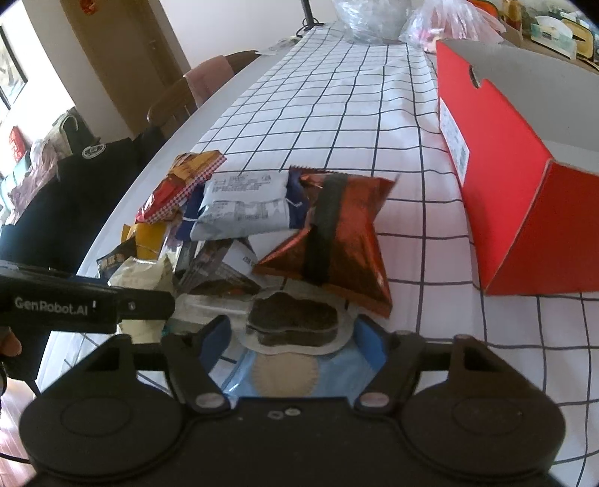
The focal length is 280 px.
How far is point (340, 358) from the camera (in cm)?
14.4
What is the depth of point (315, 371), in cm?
14.0
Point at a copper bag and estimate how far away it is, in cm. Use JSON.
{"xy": [337, 244], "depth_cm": 15.0}
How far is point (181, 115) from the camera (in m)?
0.712
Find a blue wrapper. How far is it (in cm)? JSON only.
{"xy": [340, 376], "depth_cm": 13.9}
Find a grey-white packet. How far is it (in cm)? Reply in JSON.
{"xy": [243, 209], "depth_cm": 16.2}
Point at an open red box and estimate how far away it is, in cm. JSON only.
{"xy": [524, 209], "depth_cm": 9.1}
